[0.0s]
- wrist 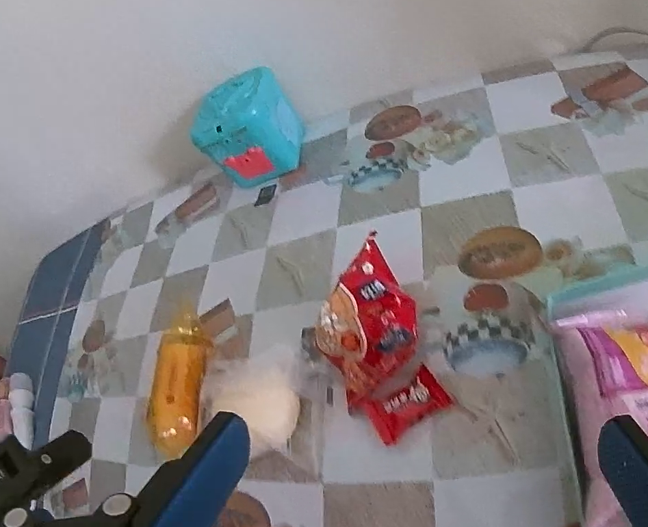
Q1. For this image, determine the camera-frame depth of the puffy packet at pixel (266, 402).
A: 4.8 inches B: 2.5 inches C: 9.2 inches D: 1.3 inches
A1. C

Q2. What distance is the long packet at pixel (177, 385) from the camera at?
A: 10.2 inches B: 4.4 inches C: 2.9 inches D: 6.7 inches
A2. A

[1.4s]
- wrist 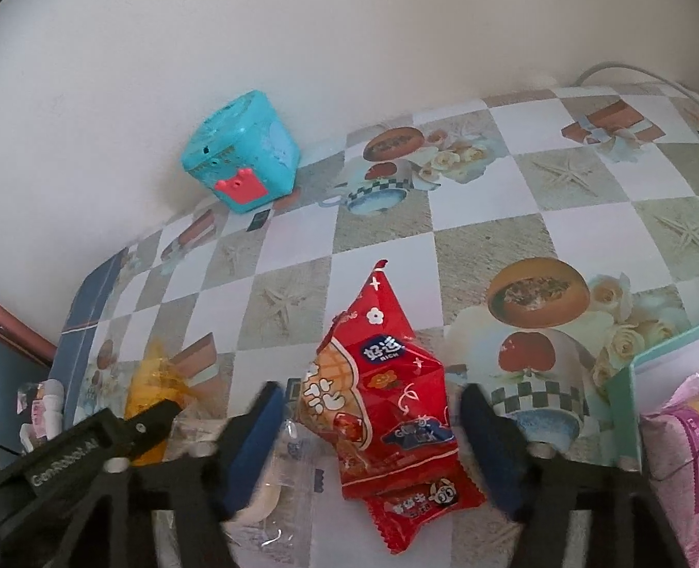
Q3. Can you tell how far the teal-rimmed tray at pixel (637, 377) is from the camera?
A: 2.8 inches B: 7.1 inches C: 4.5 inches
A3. A

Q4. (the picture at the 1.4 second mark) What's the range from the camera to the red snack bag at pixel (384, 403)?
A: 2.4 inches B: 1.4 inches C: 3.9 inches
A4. C

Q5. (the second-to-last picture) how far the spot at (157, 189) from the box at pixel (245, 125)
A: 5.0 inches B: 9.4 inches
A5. B

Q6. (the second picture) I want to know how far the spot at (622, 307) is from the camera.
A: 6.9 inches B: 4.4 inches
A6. B

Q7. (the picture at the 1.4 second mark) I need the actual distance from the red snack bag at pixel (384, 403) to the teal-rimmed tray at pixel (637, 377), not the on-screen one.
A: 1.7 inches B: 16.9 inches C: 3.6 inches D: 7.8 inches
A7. C

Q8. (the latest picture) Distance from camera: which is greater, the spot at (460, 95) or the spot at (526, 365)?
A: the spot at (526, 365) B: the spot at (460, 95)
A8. B

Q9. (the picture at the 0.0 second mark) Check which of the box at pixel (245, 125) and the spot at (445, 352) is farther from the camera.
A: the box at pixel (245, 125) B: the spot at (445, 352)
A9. A

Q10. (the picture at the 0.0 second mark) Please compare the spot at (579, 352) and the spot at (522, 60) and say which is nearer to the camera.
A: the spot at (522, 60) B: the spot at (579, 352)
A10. B

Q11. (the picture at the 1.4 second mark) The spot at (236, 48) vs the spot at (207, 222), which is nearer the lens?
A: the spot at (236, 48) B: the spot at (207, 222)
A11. A

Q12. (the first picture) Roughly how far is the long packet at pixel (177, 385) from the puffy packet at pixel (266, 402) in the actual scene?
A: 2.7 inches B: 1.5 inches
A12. A

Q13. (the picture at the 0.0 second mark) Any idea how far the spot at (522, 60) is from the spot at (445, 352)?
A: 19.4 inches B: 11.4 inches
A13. B

